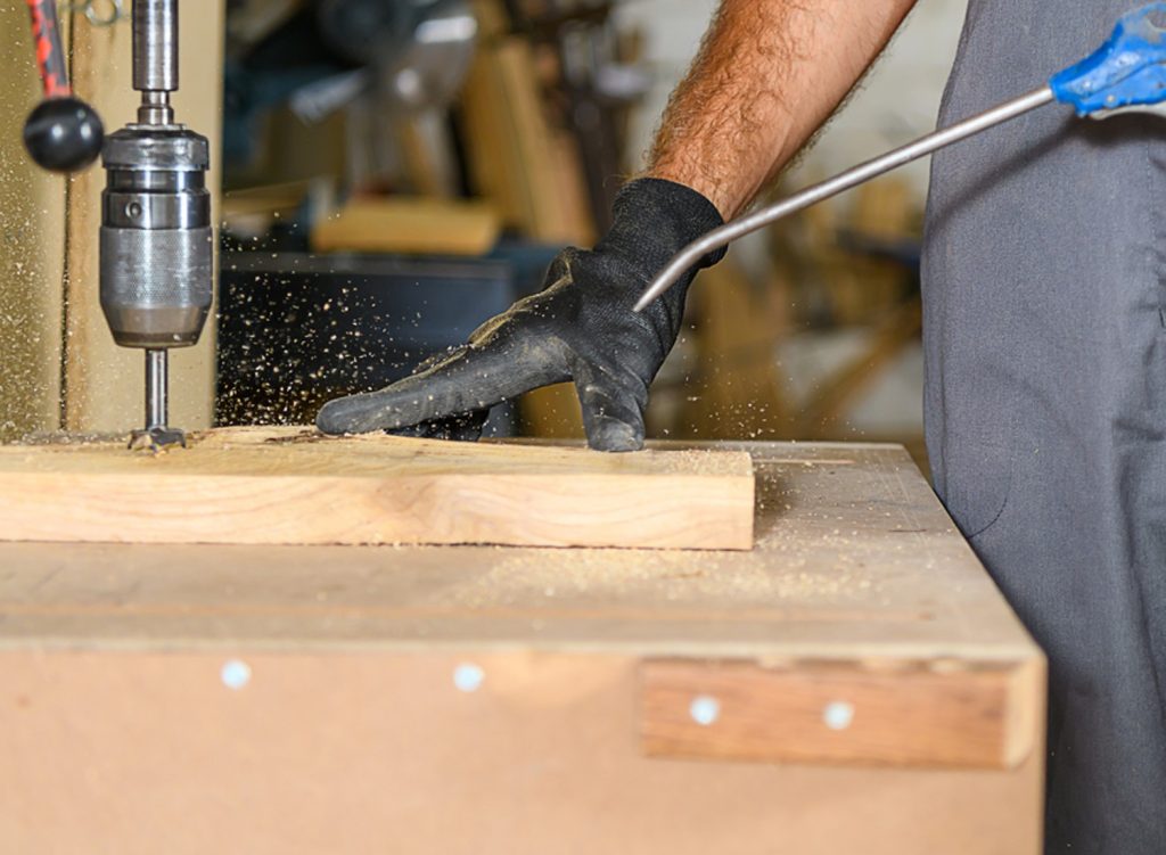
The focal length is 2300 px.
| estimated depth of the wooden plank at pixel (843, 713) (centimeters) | 81.2 |
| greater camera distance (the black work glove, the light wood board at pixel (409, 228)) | light wood board |
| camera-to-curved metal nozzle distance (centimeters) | 100.2 |
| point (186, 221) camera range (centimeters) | 100.3 |
